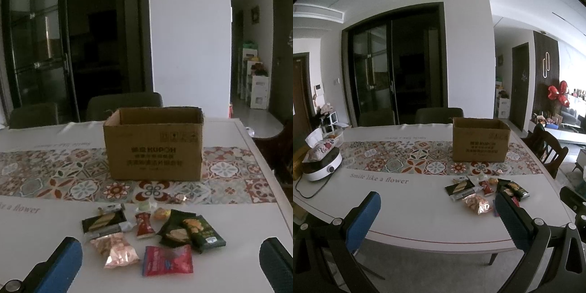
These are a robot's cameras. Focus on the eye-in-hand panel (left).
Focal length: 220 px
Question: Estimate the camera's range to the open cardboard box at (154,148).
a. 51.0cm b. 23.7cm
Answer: a

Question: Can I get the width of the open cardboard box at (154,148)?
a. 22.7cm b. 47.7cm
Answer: a

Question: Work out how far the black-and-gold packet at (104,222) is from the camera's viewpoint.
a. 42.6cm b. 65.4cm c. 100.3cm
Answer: a

